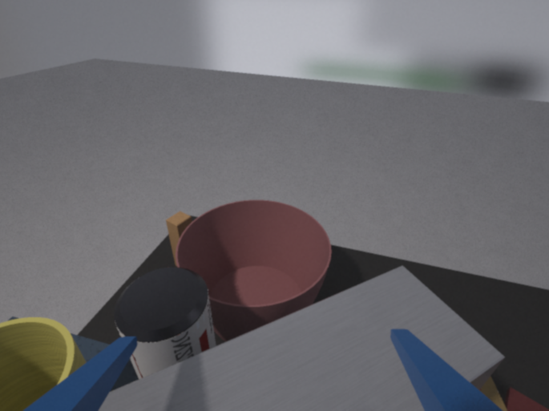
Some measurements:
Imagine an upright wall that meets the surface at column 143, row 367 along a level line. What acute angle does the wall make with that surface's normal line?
approximately 90 degrees
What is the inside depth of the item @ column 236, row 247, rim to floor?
approximately 8 centimeters
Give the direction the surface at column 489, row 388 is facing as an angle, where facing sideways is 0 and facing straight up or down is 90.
approximately 90 degrees
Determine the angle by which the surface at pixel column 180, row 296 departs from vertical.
approximately 90 degrees
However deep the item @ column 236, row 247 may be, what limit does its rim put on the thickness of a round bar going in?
approximately 14 centimeters
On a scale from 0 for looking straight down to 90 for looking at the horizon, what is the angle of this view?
approximately 55 degrees
